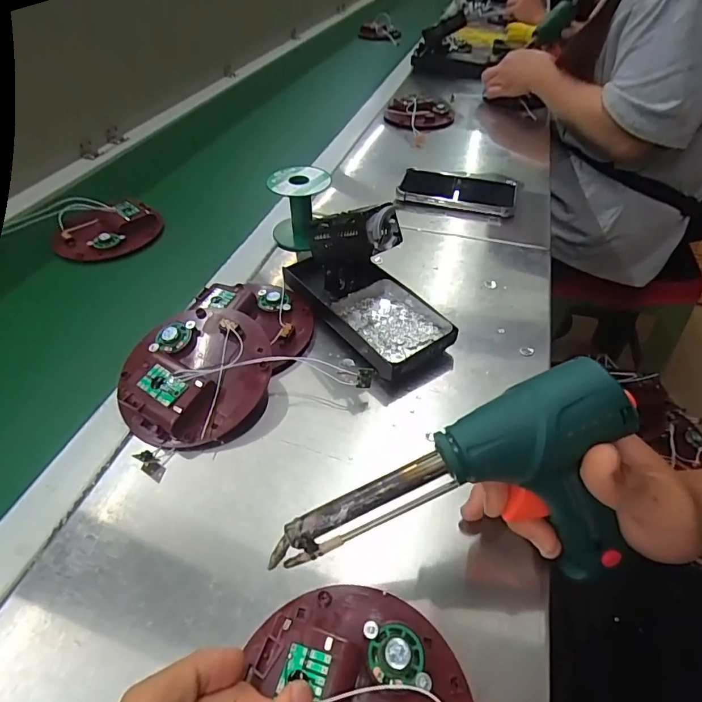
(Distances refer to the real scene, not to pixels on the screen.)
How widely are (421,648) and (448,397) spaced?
0.179 m

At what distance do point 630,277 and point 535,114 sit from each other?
0.362 metres

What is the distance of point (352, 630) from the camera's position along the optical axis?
0.794 feet

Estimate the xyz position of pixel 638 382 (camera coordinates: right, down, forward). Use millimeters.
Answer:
(446, 49, 698)

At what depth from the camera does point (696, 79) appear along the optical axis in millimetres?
598

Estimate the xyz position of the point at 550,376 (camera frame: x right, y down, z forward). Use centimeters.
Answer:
(9.7, 1.2, 21.9)

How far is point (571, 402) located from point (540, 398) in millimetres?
13

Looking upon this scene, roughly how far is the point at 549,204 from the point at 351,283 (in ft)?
1.872

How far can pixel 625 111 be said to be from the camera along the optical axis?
64.3 cm

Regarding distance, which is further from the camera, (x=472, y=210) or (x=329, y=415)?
(x=472, y=210)

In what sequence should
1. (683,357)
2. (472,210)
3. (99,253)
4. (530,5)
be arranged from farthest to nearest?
(683,357) → (530,5) → (472,210) → (99,253)

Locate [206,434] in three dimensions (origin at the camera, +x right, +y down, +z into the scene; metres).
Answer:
(-0.105, 0.061, 0.328)

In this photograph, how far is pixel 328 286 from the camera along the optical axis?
0.441 m

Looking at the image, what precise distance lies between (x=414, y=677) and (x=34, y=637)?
0.204 meters

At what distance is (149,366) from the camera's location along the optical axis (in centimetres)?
34.5

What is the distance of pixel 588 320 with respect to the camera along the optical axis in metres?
1.366

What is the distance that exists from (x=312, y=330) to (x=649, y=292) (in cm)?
81.7

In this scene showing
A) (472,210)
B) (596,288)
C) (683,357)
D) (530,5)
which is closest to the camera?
(472,210)

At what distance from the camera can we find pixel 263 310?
0.422 metres

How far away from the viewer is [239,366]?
0.347m

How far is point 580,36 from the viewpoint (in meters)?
0.689

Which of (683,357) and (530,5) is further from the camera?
(683,357)

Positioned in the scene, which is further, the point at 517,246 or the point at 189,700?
the point at 517,246
